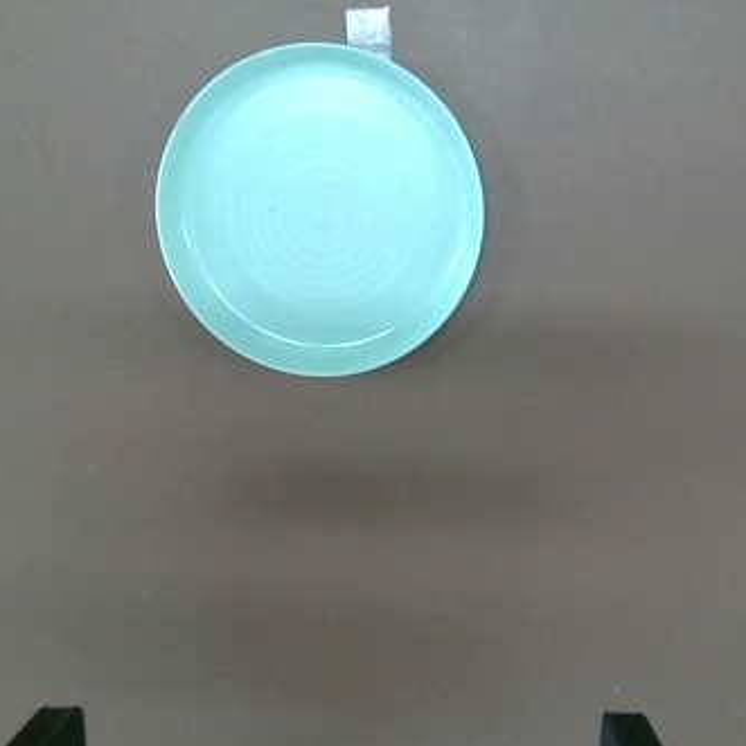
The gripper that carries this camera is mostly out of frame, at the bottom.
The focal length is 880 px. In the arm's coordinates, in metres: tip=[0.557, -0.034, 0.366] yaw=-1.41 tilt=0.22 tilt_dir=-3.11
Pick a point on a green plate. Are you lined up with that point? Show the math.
Green plate: at (316, 190)
Going straight down, the gripper lands at: (401, 320)
Error right in the image ≈ -0.047 m
Error up in the image ≈ 0.074 m
Image right, in the arm's axes = (cos(yaw), sin(yaw)) = (cos(-1.41), sin(-1.41)) = (0.160, -0.987)
Image up, in the arm's axes = (-sin(yaw), cos(yaw)) = (0.987, 0.160)
Move = error right × image right + error up × image up = -0.047 × (0.160, -0.987) + 0.074 × (0.987, 0.160) = (0.066, 0.058) m
Goal = tip + move = (0.557, -0.034) + (0.066, 0.058) = (0.623, 0.024) m
Distance to move = √(0.066² + 0.058²) = 0.088 m
Lined up (within 0.02 m)? 0.088 ≥ 0.02, so no
